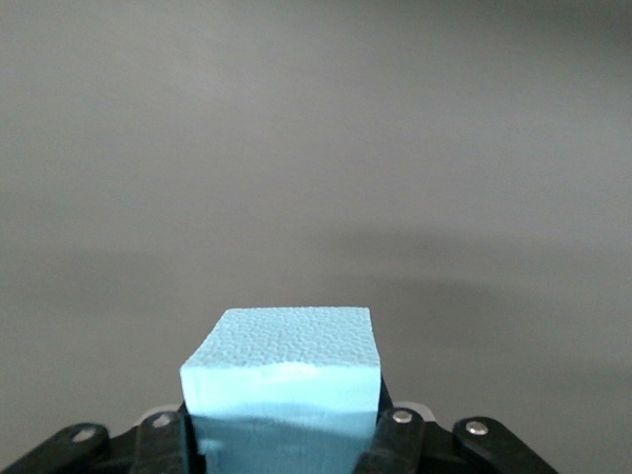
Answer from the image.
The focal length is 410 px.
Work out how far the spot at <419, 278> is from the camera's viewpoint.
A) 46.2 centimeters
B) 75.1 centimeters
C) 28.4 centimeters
A
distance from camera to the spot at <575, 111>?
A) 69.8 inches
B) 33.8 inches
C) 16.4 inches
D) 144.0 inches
C
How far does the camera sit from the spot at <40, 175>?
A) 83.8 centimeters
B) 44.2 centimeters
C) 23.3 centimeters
B
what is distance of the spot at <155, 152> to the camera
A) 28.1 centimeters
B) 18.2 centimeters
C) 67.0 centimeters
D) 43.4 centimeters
D
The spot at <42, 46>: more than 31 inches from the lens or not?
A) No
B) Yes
A
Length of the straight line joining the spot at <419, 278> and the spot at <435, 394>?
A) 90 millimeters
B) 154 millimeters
B
